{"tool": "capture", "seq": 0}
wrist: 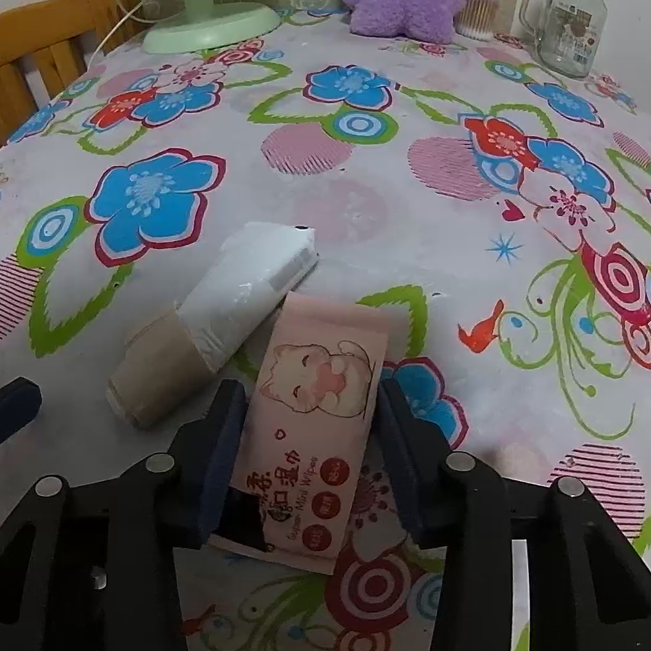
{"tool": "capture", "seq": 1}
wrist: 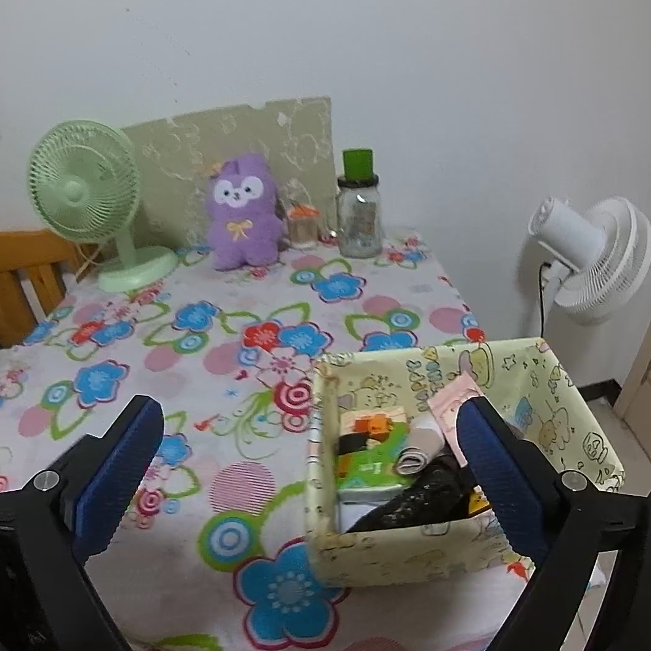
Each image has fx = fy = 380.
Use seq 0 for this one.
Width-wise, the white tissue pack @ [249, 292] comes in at three centimetres.
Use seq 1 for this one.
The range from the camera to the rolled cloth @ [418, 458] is twenty-one centimetres.
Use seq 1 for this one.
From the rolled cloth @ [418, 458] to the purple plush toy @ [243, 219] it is fifty-two centimetres.
